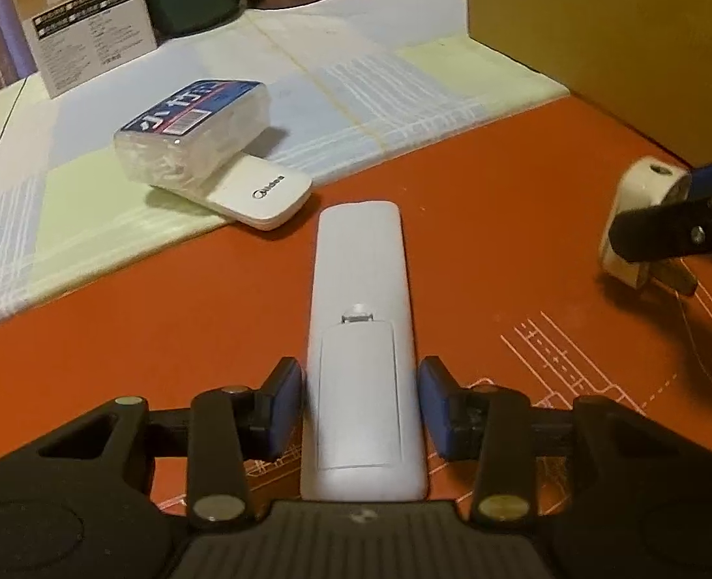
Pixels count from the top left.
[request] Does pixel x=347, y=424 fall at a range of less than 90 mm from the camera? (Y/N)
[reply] N
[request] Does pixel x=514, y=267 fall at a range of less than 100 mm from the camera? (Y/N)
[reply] N
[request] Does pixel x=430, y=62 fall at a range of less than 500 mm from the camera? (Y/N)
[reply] Y
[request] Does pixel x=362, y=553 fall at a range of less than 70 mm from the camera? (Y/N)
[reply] Y
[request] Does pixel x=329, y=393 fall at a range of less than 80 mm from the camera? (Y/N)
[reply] N
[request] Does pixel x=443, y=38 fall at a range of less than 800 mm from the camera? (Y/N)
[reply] Y
